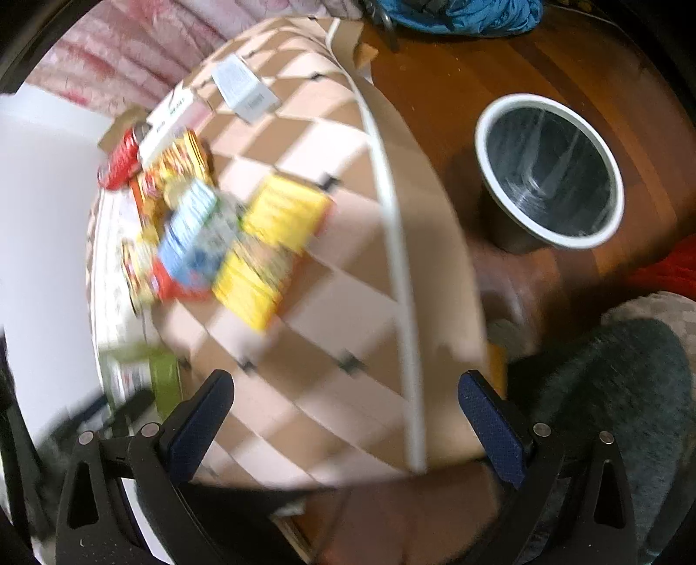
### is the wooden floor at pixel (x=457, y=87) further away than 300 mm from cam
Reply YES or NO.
YES

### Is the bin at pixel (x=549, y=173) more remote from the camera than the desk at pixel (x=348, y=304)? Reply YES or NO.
YES

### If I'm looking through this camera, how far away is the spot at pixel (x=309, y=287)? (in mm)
164 mm

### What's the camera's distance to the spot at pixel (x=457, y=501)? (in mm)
486 mm

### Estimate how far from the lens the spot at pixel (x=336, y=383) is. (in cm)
15.7 cm

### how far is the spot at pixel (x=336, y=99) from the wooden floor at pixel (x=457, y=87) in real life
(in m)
0.655 m

